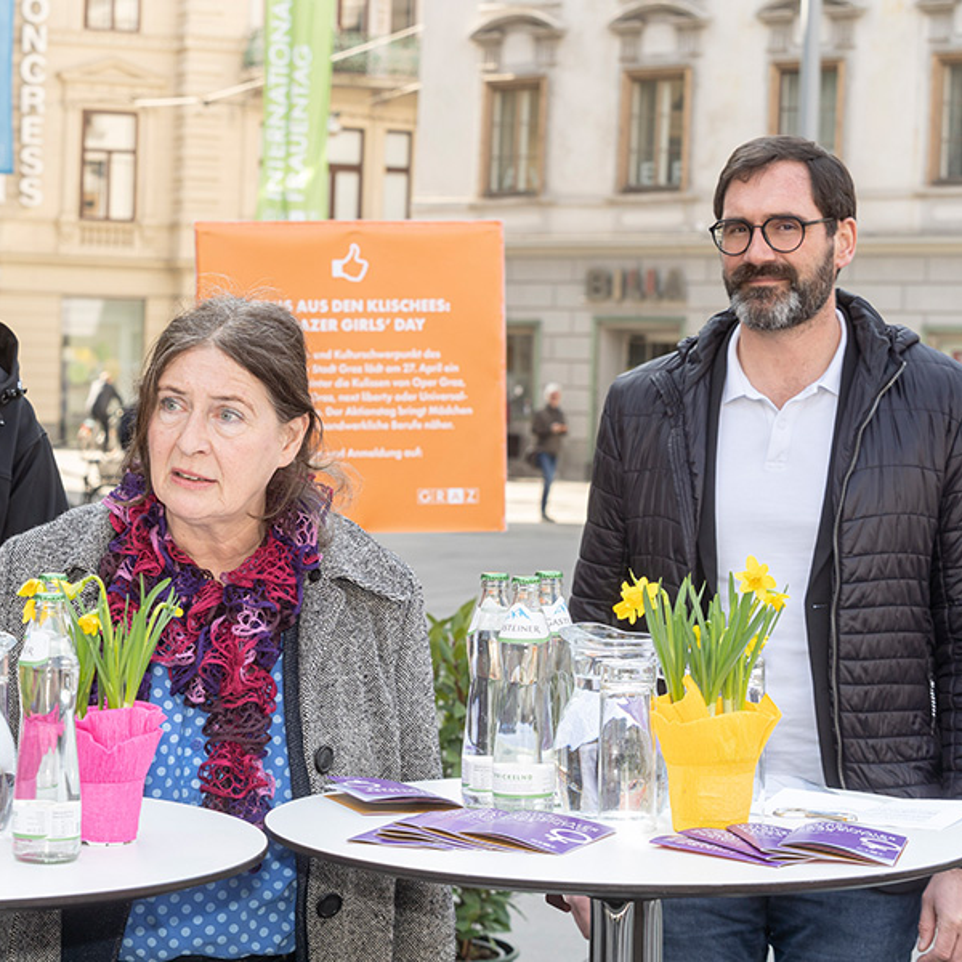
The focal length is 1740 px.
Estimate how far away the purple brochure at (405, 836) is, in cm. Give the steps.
Endpoints: (354, 836), (477, 847)
Physical size: about 18.2 cm
Size in pixels = sqrt((477 - 354)^2 + (847 - 836)^2) = 123 px
Distance from the camera = focal length * physical size / size in pixels = 1740 * 18.2 / 123 = 257.5 cm
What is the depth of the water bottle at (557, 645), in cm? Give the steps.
Endpoints: (539, 570), (556, 733)
Physical size: about 27.2 cm
Size in pixels = sqrt((556 - 539)^2 + (733 - 570)^2) = 164 px
Distance from the camera = focal length * physical size / size in pixels = 1740 * 27.2 / 164 = 288.6 cm
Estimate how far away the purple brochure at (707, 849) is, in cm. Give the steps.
Endpoints: (650, 839), (781, 862)
Physical size: about 19.4 cm
Size in pixels = sqrt((781 - 650)^2 + (862 - 839)^2) = 133 px
Distance from the camera = focal length * physical size / size in pixels = 1740 * 19.4 / 133 = 253.8 cm
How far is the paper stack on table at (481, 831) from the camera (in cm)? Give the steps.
Endpoints: (385, 824), (610, 834)
Physical size: about 33.3 cm
Size in pixels = sqrt((610 - 385)^2 + (834 - 824)^2) = 225 px
Distance from the camera = focal length * physical size / size in pixels = 1740 * 33.3 / 225 = 257.5 cm
